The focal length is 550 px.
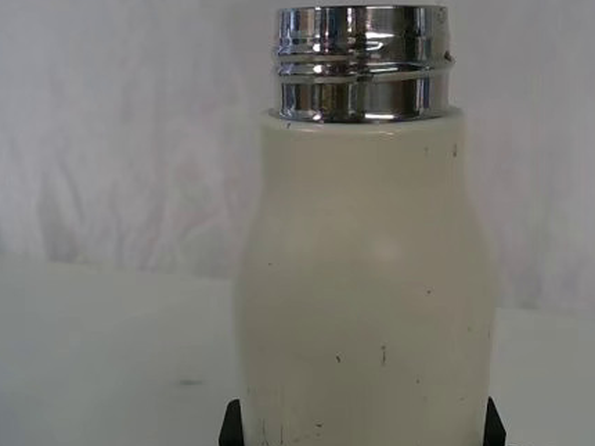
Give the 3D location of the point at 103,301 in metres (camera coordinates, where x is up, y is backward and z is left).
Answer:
(-0.074, -0.529, 0.183)

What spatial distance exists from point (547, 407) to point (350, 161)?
302 millimetres

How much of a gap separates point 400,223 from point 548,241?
42.6cm

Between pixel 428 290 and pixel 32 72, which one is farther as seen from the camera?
pixel 32 72

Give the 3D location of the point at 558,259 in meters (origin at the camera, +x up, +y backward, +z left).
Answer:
(-0.034, -0.483, -0.241)

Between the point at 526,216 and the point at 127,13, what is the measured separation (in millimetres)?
439

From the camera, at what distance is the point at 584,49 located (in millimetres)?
430

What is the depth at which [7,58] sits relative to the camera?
0.634 m

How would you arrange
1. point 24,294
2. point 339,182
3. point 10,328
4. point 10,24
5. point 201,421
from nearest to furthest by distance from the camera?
point 339,182 < point 201,421 < point 10,328 < point 24,294 < point 10,24

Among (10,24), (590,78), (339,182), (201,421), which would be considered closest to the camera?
(339,182)

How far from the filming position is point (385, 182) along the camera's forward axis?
0.361 feet

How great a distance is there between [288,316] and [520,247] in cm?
42.9

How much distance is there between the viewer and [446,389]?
0.122 m

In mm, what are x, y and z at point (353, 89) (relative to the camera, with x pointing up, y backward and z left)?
(27, -109, -11)

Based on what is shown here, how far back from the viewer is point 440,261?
0.116 metres

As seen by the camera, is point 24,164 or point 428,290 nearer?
point 428,290

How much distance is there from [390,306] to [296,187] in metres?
0.032

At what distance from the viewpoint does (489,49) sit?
0.457 metres

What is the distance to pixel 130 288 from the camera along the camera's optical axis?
21.67 inches

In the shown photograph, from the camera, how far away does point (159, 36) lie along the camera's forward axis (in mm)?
563

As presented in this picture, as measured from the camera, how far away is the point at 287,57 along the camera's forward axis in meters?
0.115

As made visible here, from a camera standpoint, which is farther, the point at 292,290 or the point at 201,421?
the point at 201,421

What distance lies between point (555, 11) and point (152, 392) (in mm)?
426
